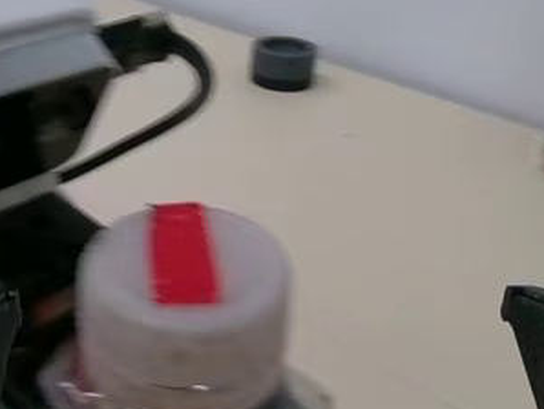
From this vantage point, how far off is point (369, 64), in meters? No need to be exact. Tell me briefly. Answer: Relative to the camera, point (369, 64) sits at a depth of 0.76 m.
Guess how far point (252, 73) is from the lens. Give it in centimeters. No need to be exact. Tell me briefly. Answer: From where the picture was taken, point (252, 73) is about 70 cm away.
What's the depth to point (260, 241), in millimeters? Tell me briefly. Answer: Seen from the camera, point (260, 241) lies at a depth of 137 mm.
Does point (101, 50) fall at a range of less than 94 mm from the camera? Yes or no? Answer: No
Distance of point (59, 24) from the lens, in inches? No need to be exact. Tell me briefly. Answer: The distance from the camera to point (59, 24) is 6 in.
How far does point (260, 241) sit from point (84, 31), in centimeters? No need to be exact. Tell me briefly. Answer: From point (84, 31) to point (260, 241) it is 6 cm.
